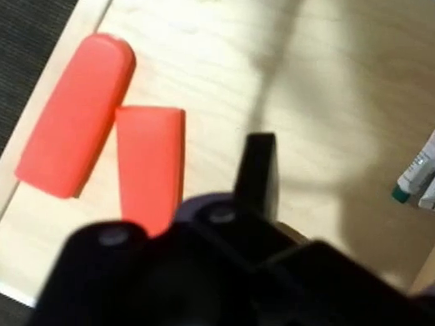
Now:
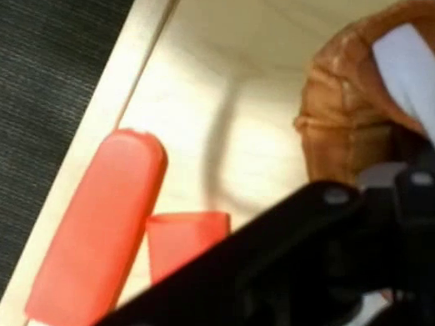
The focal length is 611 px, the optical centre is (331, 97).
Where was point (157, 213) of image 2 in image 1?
[125, 104]
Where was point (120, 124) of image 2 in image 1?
[97, 30]
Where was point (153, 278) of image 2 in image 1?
[120, 161]
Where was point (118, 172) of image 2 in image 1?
[95, 68]
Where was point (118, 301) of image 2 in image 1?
[91, 175]
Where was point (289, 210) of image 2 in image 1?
on the gripper
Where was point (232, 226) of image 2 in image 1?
[186, 121]
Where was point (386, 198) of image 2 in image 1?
on the gripper
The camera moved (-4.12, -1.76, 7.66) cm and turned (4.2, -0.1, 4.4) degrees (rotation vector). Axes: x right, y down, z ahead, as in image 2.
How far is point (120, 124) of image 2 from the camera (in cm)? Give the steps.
Same point in image 1: (97, 30)
Lens distortion: small
Without the rotation = (97, 30) rotated by (-4.2, 0.1, -4.4) degrees = (96, 93)
Parallax in y = 93 - 124 = -31 px
Pixels from centre = 93 - 97 = -4 px
Depth = (focal length * move down - pixels from centre * move ahead) / parallax = (611 * (-1.76) - (-4) * 7.66) / (-31) = (-1075.36 - (-30.64)) / (-31) = -1044.72 / (-31) = 33.7 cm
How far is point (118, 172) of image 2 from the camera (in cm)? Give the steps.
Same point in image 1: (95, 68)
Lens distortion: small
Without the rotation = (95, 68) rotated by (-4.2, 0.1, -4.4) degrees = (96, 131)
Parallax in y = 131 - 172 = -41 px
Pixels from centre = 131 - 97 = 34 px
Depth = (focal length * move down - pixels from centre * move ahead) / parallax = (611 * (-1.76) - 34 * 7.66) / (-41) = (-1075.36 - 260.44) / (-41) = -1335.8 / (-41) = 32.6 cm
